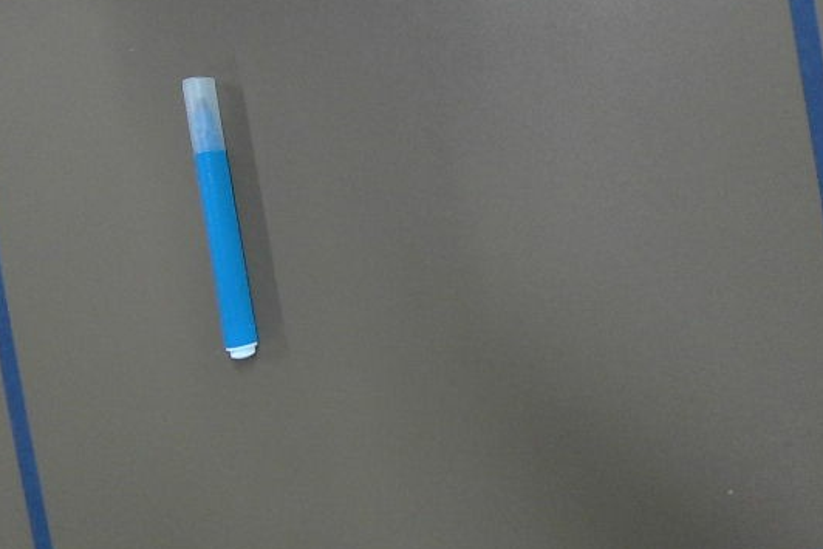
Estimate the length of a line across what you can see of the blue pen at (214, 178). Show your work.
Actual size ≈ 13.3 cm
Opposite edges: (198, 78), (243, 357)
Apparent size = √((243 − 198)² + (357 − 78)²) = 283 px
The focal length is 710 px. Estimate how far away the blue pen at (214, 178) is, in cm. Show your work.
Depth = focal length × actual size ÷ apparent size = 710 × 13.3 ÷ 283 = 33.4 cm
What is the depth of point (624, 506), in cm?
31.9
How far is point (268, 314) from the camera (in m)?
0.34
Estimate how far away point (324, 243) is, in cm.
33.8
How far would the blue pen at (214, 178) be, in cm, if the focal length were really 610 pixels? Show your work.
Depth = focal length × actual size ÷ apparent size = 610 × 13.3 ÷ 283 = 28.7 cm
